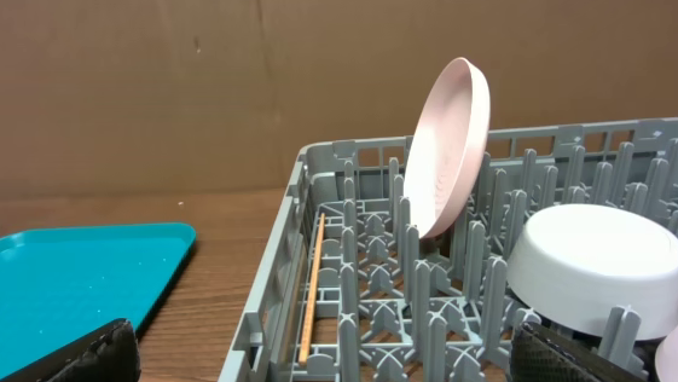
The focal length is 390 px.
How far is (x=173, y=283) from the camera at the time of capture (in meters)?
0.429

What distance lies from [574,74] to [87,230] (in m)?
0.703

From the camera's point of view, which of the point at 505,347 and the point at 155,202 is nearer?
the point at 505,347

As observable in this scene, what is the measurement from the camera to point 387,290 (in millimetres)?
369

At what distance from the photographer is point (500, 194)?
420 mm

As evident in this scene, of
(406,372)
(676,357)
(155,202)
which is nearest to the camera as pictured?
(676,357)

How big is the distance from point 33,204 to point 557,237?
0.797m

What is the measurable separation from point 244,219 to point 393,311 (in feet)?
0.946

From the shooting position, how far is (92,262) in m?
0.475

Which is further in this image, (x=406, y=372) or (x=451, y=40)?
(x=451, y=40)

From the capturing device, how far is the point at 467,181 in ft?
1.033

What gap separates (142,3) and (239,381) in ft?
1.802

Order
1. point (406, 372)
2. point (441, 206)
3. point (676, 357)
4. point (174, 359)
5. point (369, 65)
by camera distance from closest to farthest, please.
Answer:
point (676, 357)
point (406, 372)
point (174, 359)
point (441, 206)
point (369, 65)

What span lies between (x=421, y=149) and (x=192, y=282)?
30.2cm

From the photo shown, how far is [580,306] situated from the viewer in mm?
259

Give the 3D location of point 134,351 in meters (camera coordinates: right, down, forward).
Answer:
(-0.050, 0.039, 0.092)

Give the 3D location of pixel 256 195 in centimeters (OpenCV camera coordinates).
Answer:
(-13.3, 0.7, 62.9)

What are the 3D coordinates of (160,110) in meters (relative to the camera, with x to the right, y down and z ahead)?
(-0.282, -0.127, 0.607)

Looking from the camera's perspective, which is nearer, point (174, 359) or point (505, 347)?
point (505, 347)

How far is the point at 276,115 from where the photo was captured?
1.963 ft

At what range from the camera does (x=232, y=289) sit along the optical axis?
41.2 centimetres

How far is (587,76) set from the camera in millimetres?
548

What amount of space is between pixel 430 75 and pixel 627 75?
26.2cm
